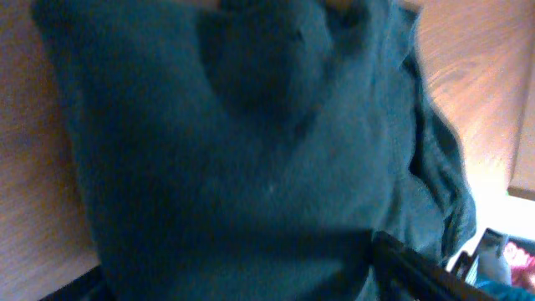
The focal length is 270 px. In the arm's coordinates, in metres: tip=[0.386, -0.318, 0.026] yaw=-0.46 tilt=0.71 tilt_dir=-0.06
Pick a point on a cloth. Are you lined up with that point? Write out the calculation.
Cloth: pixel (264, 145)
Going straight down, the gripper lands at: (265, 247)
Offset right in the image: about 0.004 m
Offset up in the image: about 0.035 m
Image right, in the arm's axes = (cos(yaw), sin(yaw)) = (cos(-0.46), sin(-0.46)) = (0.896, -0.444)
Image up, in the arm's axes = (-sin(yaw), cos(yaw)) = (0.444, 0.896)
Move = offset right * image right + offset up * image up = 0.004 * (0.896, -0.444) + 0.035 * (0.444, 0.896) = (0.019, 0.030) m
New position = tip + move = (0.386, -0.318) + (0.019, 0.030) = (0.405, -0.288) m
Distance to move = sqrt(0.019^2 + 0.030^2) = 0.036 m
Lined up (within 0.02 m)? 0.036 >= 0.02, so no
